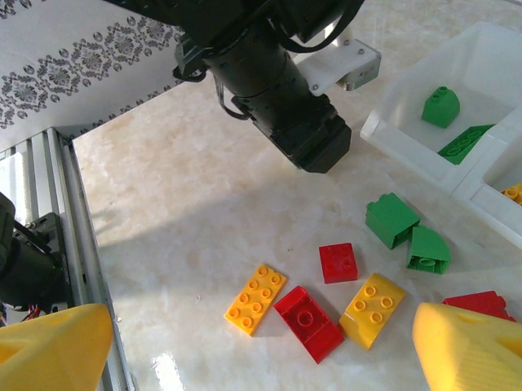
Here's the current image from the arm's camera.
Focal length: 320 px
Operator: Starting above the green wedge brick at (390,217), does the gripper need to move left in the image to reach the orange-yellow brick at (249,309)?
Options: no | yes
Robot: yes
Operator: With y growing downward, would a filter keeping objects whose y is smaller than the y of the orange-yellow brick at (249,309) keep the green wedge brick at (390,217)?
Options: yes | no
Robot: yes
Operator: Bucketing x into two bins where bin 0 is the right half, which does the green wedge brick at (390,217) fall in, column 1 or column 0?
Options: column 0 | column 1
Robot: column 0
